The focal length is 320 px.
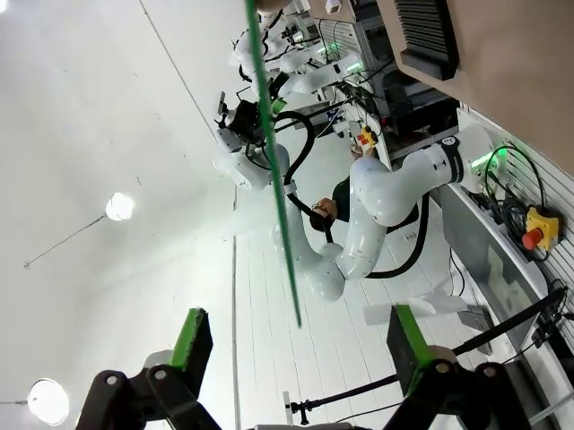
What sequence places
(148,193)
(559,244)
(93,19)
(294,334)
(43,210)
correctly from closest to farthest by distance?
1. (559,244)
2. (294,334)
3. (93,19)
4. (43,210)
5. (148,193)

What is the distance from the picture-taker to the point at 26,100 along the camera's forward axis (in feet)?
12.38

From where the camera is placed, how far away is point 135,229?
5279 mm

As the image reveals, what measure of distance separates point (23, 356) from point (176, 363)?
182.62 inches

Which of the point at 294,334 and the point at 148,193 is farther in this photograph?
the point at 148,193

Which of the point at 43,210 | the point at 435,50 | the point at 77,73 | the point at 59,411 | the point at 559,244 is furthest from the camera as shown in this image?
the point at 43,210

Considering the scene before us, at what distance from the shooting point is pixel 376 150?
2.15 m

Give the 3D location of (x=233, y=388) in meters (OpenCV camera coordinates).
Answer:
(-0.442, 1.358, 2.355)

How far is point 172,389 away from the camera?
0.277 ft

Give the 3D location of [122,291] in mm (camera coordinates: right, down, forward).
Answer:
(-2301, 977, 4005)

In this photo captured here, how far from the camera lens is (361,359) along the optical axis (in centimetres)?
211.1

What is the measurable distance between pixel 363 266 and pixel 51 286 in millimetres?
4831

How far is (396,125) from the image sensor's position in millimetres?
2266

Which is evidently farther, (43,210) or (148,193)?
(148,193)

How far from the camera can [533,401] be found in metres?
0.68

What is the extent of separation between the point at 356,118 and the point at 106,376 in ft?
7.88

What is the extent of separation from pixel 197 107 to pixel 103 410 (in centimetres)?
509.3

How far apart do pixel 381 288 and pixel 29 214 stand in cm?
496.4

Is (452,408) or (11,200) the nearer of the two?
(452,408)

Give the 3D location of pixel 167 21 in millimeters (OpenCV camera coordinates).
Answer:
(-1721, -2855, 3745)

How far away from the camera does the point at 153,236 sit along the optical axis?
4.82m

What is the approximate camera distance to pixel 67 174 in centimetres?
473.1

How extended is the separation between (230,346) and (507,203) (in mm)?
2529
